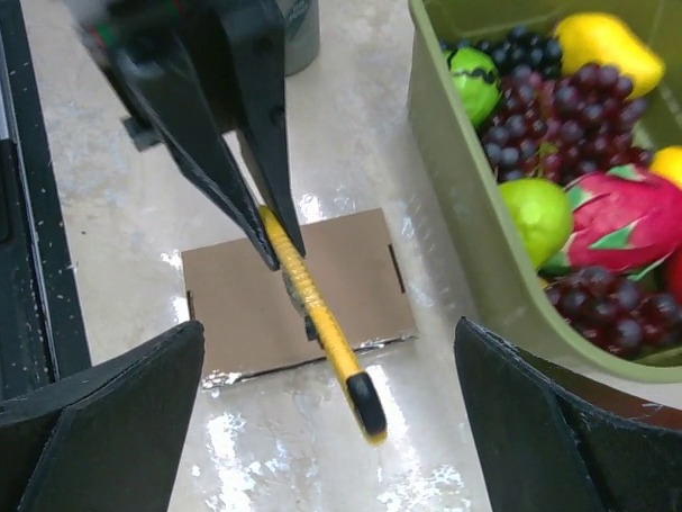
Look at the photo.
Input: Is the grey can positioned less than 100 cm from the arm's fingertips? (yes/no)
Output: yes
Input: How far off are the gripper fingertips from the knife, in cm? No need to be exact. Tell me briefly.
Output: 3 cm, roughly.
